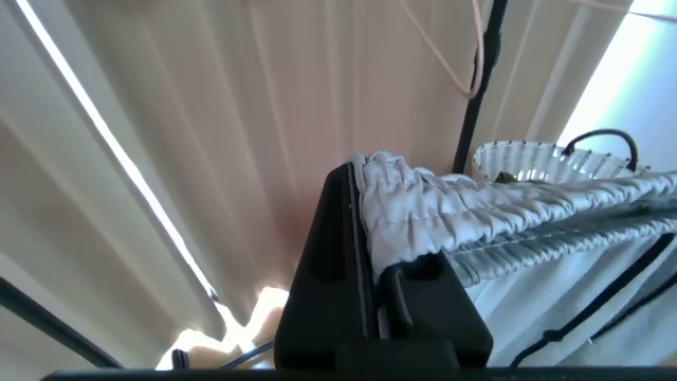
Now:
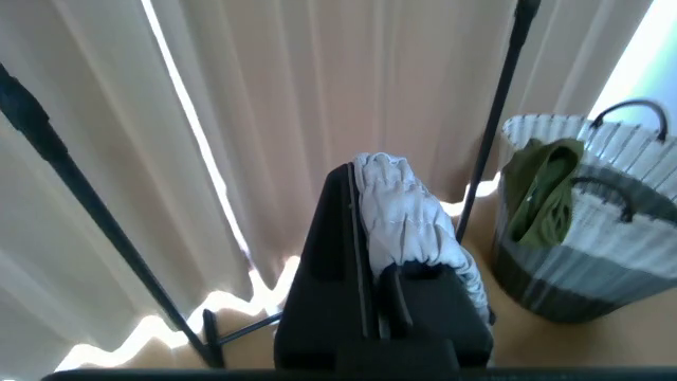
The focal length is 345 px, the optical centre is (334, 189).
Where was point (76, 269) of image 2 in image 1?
[25, 329]
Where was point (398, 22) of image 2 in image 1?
[357, 60]
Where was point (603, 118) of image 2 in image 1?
[574, 145]
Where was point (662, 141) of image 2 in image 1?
[633, 169]
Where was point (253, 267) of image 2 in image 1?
[221, 305]
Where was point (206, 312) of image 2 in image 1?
[177, 352]
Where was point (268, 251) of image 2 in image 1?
[235, 287]
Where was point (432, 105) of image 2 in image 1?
[400, 136]
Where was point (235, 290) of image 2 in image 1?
[205, 329]
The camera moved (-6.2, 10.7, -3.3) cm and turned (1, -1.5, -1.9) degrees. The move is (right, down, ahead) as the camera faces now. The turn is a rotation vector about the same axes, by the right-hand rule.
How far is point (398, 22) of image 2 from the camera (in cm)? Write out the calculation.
Same point in image 1: (357, 60)
Lens distortion: small
With the camera's turn undone = (357, 60) rotated by (-1, 1.5, 1.9) degrees = (370, 68)
Parallax in y = 68 - 22 = 46 px
Pixels from centre = 68 - 189 = -121 px
Depth = (focal length * move down - pixels from centre * move ahead) / parallax = (345 * 10.7 - (-121) * (-3.3)) / 46 = (3691.5 - 399.3) / 46 = 3292.2 / 46 = 71.6 cm
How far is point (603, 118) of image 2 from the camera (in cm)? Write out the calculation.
Same point in image 1: (574, 145)
Lens distortion: small
With the camera's turn undone = (574, 145) rotated by (-1, 1.5, 1.9) degrees = (588, 159)
Parallax in y = 159 - 118 = 41 px
Pixels from centre = 159 - 189 = -30 px
Depth = (focal length * move down - pixels from centre * move ahead) / parallax = (345 * 10.7 - (-30) * (-3.3)) / 41 = (3691.5 - 99) / 41 = 3592.5 / 41 = 87.6 cm
